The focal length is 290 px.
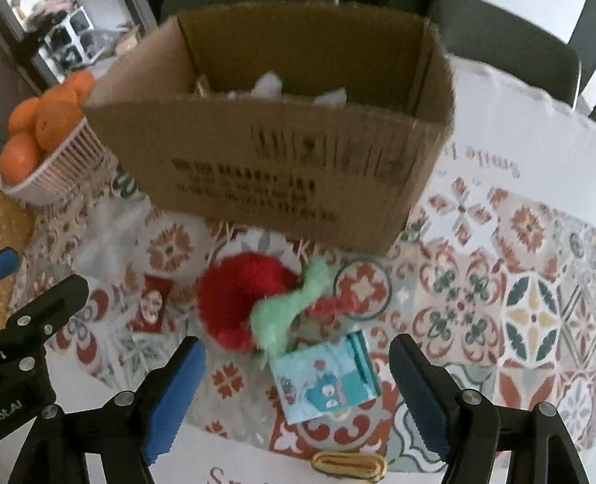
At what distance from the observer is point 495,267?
0.761 feet

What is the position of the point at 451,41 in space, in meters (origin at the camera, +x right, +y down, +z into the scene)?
(0.281, -0.377, 0.385)

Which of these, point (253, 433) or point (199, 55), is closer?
point (253, 433)

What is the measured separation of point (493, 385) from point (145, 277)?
332mm

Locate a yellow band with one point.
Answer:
[348,462]

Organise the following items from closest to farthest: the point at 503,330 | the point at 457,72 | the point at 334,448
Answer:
the point at 334,448
the point at 503,330
the point at 457,72

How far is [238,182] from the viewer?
19.1 centimetres

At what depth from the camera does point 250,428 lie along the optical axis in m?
0.196

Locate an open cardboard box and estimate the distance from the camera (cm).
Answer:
(292, 164), 15.6 cm

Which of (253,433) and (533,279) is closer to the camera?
(253,433)

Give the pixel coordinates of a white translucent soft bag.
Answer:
(109, 239)

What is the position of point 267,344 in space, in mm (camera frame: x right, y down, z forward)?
(-19, 65, 176)

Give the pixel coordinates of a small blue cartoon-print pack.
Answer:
[327, 382]

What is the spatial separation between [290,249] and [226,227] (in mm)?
65

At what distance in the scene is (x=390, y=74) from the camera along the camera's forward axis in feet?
0.713

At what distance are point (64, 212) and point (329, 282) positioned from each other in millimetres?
365

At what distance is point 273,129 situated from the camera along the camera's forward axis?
134 millimetres

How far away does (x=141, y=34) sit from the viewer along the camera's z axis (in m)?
1.155

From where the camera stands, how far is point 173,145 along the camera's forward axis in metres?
0.167

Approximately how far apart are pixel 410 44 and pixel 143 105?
20.3 cm

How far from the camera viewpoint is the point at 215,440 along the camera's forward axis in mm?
192
